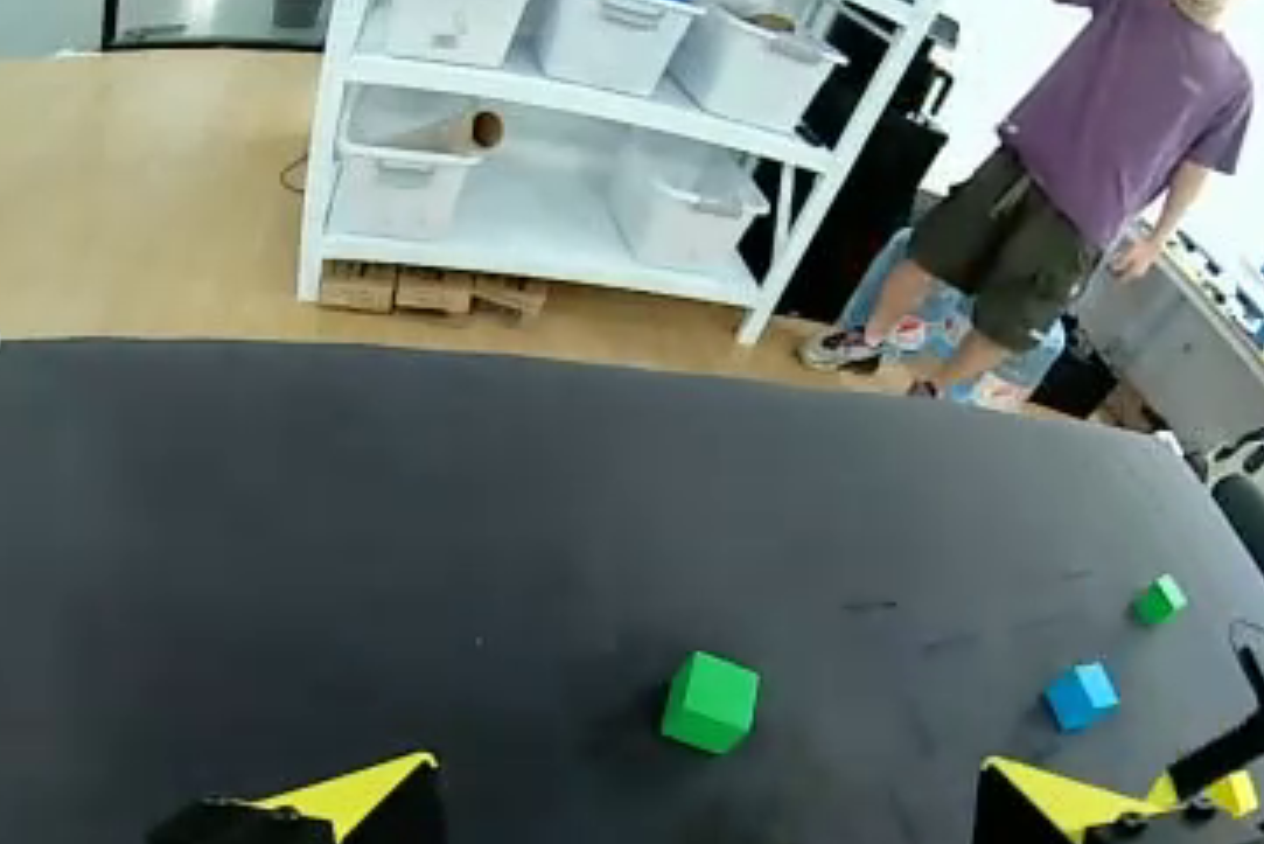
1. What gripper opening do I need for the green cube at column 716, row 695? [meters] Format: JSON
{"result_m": 0.035}
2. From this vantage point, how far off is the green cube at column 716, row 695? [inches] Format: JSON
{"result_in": 11.7}
